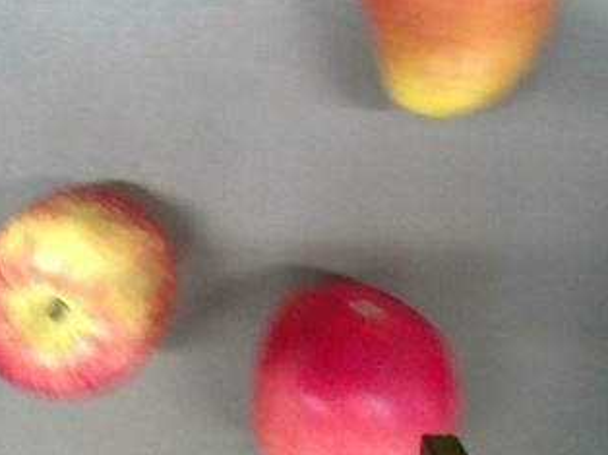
(1) Does this frame include the small round red-and-yellow apple? Write 1 for yes and 0 for no.
Solution: 1
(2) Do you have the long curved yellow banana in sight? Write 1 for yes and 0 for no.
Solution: 0
